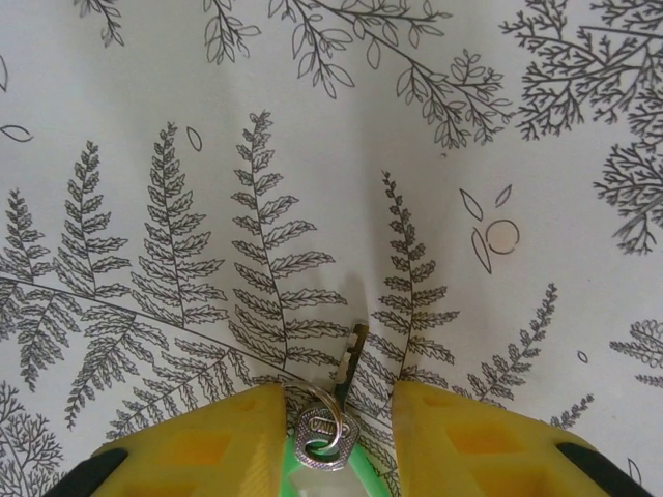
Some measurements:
depth of the table near [497, 124]: 8.1 cm
depth of the surface at [267, 37]: 8.0 cm
depth of the surface at [76, 65]: 8.3 cm
depth of the surface at [477, 395]: 9.3 cm
depth of the surface at [612, 288]: 8.6 cm
depth of the surface at [31, 343]: 9.5 cm
dist the table near [497, 124] to the surface at [267, 37]: 4.9 cm
